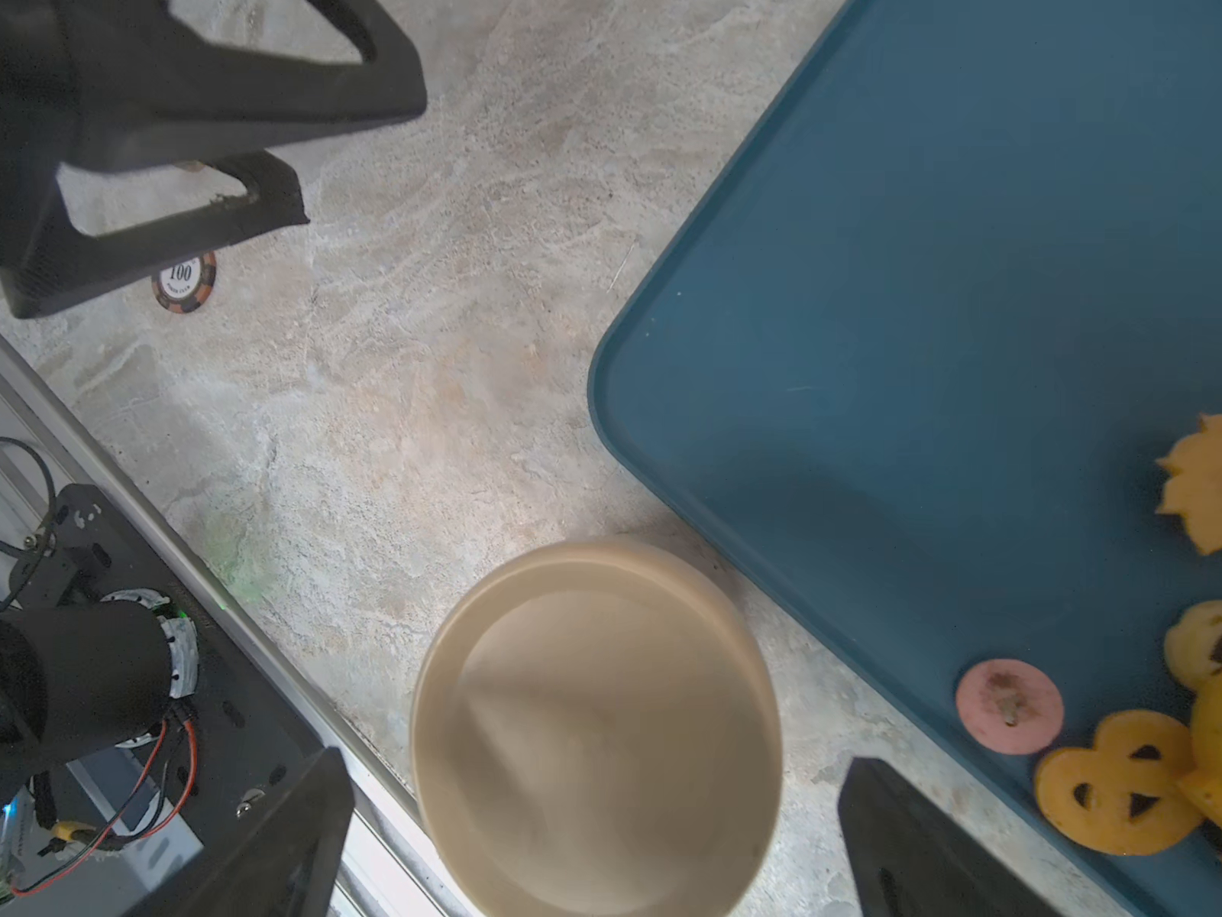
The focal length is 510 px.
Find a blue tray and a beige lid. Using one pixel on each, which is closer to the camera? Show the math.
Blue tray: at (1010, 250), depth ≈ 18.9 cm
Beige lid: at (597, 759), depth ≈ 10.9 cm
Comparison: 10.9 < 18.9
Closer to the camera: beige lid
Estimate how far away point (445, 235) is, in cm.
24.8
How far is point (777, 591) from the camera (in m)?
0.201
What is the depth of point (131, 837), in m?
0.255
